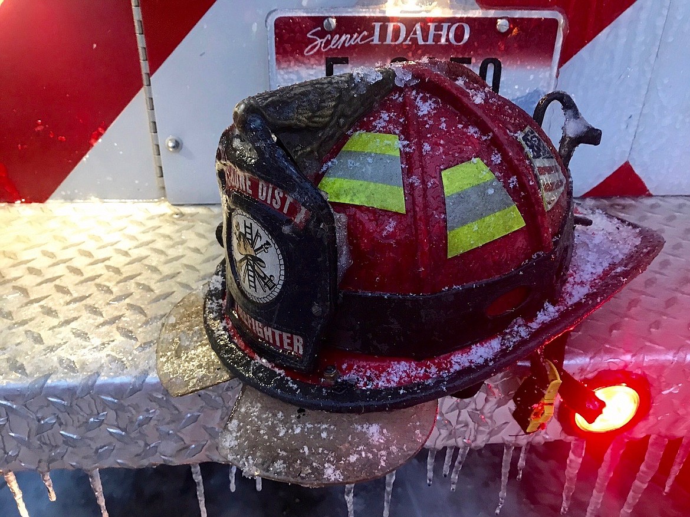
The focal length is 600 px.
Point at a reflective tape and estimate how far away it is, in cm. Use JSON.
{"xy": [476, 207], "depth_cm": 38.7}
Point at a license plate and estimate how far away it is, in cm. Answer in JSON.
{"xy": [420, 38], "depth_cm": 62.6}
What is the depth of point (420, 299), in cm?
38.6
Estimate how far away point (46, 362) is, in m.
0.48
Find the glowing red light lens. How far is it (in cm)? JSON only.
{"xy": [613, 410], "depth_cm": 49.8}
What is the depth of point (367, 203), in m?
0.38
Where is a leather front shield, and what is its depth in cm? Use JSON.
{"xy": [275, 246], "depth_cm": 38.0}
